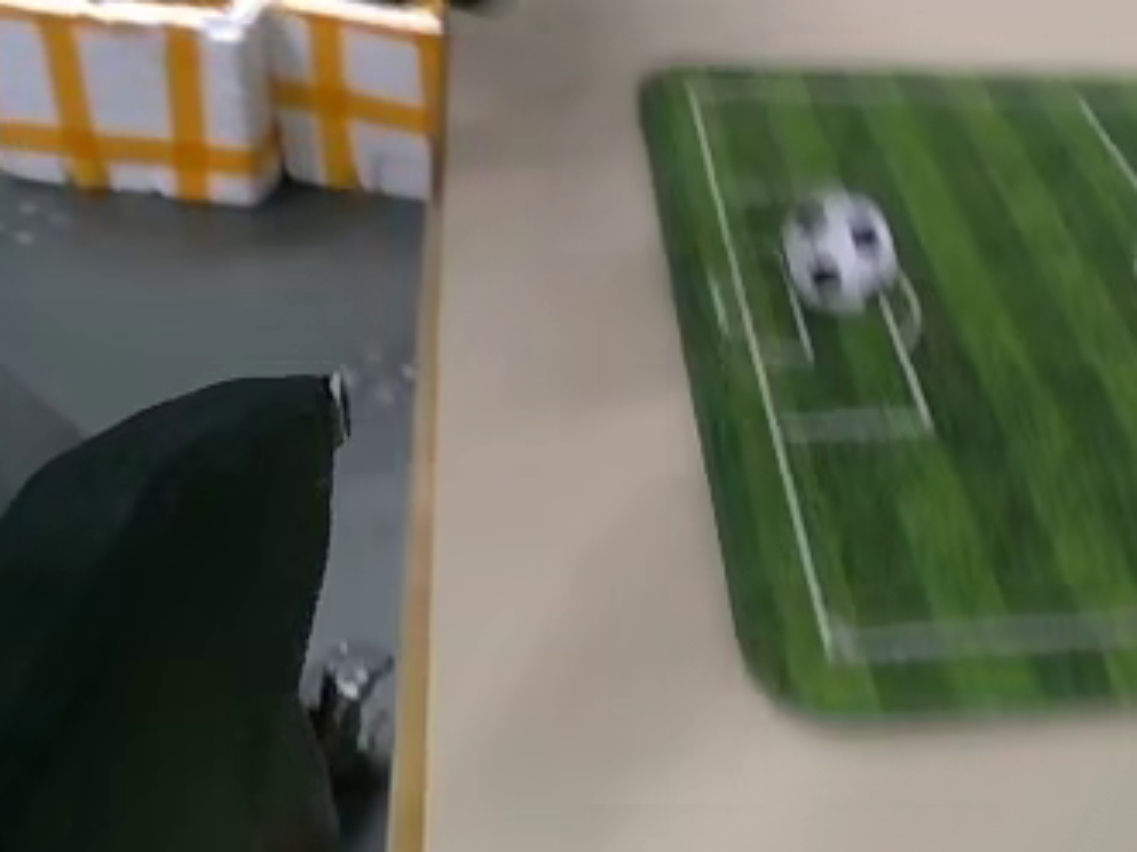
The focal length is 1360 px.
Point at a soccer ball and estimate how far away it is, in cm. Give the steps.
Location: (836, 242)
Opposite edges: (787, 270), (891, 235)
Span in pixels = √((891 - 787)² + (270 - 235)²) = 110 px
Actual span ≈ 2.3 cm
Depth = focal length · actual span / span in pixels = 1360 · 2.3 / 110 = 28.4 cm
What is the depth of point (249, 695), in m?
0.083
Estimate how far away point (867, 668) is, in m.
0.206
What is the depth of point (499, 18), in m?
0.364
